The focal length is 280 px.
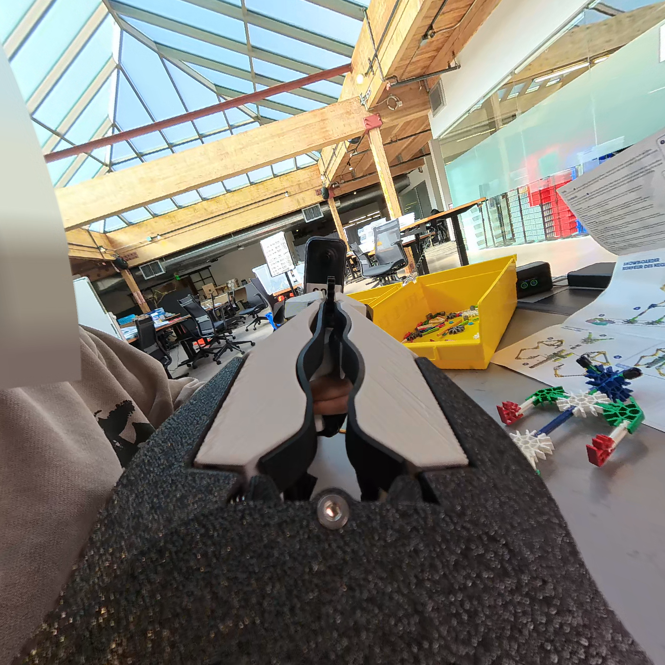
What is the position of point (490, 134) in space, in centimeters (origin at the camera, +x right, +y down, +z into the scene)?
(270.4, -338.6, 477.2)

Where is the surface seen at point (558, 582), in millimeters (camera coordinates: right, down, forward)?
(38, 42, 47)

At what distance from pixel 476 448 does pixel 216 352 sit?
16.014 feet

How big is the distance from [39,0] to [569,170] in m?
6.989

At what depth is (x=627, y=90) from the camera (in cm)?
289.6

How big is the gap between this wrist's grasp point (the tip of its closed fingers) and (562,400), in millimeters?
266

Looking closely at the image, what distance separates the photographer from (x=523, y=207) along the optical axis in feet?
15.390

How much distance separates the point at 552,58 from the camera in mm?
3576

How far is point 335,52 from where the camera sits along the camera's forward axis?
186.00 inches

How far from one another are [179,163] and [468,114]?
16.530ft

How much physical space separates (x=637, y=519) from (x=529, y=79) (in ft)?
19.047

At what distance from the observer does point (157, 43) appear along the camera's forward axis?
14.597 ft

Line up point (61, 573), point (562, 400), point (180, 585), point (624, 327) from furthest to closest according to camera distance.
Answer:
point (624, 327) > point (562, 400) > point (61, 573) > point (180, 585)

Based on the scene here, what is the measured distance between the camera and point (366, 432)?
71 millimetres

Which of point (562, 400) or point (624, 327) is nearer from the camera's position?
point (562, 400)

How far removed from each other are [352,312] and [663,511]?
24.1 cm

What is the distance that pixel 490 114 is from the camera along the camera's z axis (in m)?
4.641

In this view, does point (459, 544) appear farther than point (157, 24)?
No

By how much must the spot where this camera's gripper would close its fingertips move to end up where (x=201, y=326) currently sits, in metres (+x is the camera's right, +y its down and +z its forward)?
(-1.946, -0.075, 3.978)

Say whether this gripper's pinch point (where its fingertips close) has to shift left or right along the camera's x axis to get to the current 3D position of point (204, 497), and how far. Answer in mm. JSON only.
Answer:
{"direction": "left", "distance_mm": 26}

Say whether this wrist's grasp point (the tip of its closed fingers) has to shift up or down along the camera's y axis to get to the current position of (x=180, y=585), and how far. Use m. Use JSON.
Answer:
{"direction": "down", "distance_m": 0.053}

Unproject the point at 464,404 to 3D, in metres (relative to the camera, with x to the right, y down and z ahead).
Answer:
(0.037, 0.020, 0.079)

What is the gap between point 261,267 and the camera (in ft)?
10.111

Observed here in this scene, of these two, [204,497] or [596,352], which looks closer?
[204,497]

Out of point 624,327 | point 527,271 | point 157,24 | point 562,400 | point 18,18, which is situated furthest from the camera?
point 157,24

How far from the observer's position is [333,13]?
160.61 inches

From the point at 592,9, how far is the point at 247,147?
4619 millimetres
